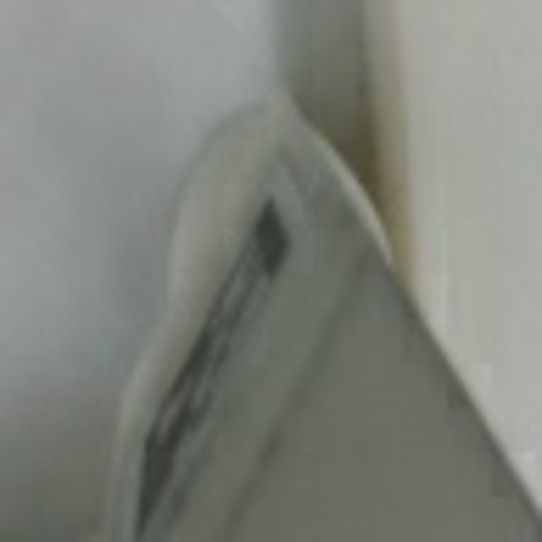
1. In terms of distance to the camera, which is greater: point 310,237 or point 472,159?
point 472,159
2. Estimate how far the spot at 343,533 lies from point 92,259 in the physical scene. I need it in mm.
92 millimetres
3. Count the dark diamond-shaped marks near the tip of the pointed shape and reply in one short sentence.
There is one dark diamond-shaped mark.
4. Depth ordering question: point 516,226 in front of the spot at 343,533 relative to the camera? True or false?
false
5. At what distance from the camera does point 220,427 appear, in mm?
67 millimetres
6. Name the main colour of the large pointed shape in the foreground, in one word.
Grey
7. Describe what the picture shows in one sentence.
A blurry close-up shows a grey, pointed object with dark markings along its left side and a pale curved edge behind its tip, against a light background.
